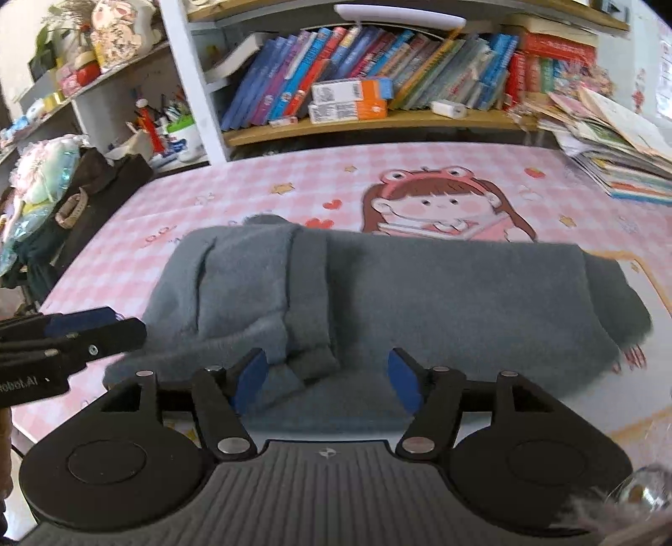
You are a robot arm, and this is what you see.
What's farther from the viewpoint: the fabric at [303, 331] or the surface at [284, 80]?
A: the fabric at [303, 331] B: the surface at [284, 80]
B
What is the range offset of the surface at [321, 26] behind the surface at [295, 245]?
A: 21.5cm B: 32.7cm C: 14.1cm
A
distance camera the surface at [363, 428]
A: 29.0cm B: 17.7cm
B
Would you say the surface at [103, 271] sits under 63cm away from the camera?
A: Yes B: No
A
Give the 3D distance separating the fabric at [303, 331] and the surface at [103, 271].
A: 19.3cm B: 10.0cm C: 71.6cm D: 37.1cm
D
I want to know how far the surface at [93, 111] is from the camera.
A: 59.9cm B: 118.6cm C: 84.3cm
A
